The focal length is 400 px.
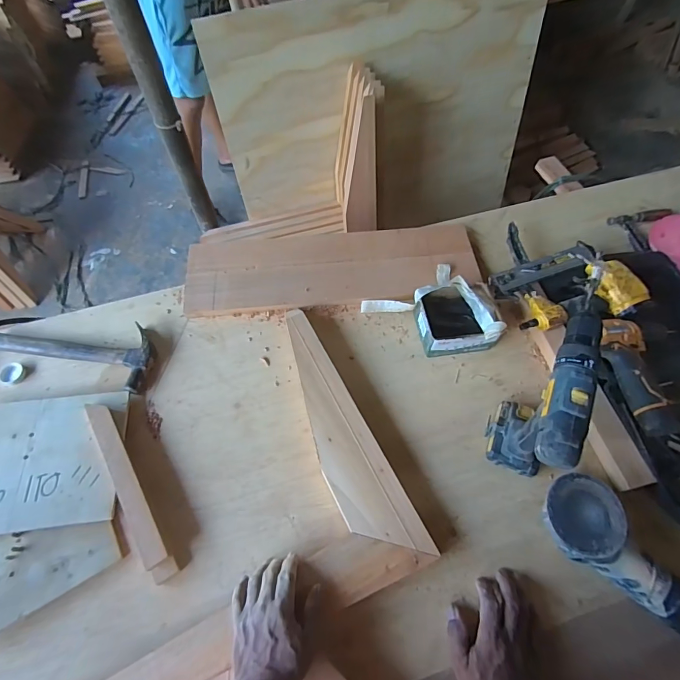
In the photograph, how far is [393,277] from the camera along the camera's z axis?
81.0 cm

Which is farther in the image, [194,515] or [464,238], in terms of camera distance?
[464,238]

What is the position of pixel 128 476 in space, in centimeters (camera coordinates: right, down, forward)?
(-32.2, 20.8, 60.7)

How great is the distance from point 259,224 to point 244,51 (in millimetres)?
482

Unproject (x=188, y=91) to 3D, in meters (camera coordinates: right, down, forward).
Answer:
(-0.547, -0.895, 1.425)

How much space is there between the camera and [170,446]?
2.177 ft

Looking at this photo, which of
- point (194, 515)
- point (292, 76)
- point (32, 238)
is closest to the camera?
point (194, 515)

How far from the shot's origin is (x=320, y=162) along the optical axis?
1.236 meters

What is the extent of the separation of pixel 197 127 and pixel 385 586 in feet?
5.394

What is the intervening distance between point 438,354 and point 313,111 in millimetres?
819

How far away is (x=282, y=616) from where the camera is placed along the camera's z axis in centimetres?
48.7

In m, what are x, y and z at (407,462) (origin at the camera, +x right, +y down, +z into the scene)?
(0.107, 0.194, 0.640)

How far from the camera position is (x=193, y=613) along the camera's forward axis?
56.0 cm

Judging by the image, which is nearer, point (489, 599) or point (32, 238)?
point (489, 599)

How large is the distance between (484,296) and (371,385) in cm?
26.4

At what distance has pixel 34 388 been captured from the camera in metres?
0.716

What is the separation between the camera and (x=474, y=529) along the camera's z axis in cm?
61.2

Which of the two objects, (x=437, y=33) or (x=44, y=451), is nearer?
(x=44, y=451)

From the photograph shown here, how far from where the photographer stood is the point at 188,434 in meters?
0.675

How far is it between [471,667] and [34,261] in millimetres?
2121

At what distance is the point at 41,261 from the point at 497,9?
1963mm

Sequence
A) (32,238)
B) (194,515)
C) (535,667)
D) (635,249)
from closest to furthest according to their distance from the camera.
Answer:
(535,667), (194,515), (635,249), (32,238)

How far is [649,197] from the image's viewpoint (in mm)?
946
